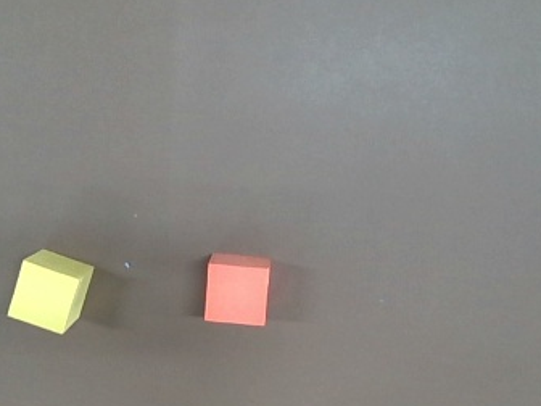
The picture puts the point at <538, 116> at a depth of 66 centimeters.
The direct distance between the point at <129, 144> and the point at <153, 79> works out to 7 centimeters.
Along the camera's viewing axis, the point at <129, 144> is 66 centimeters out.
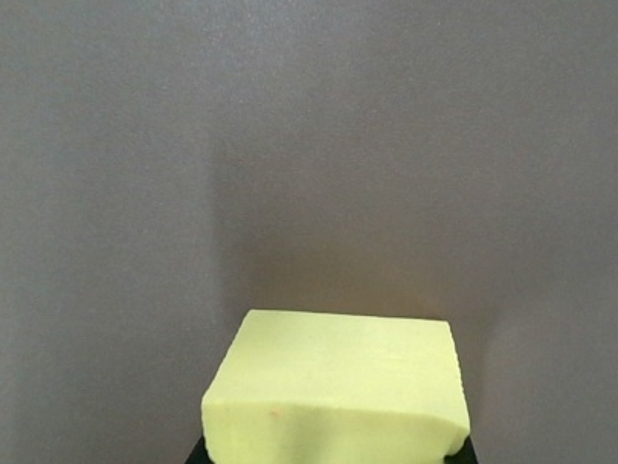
The picture puts the point at <383, 60> at a depth of 17 centimeters.
The direct distance between the point at <383, 60> and the point at <281, 196> works out to 5 centimeters.
Along the camera's viewing axis, the point at <423, 309> is 18 centimeters out.
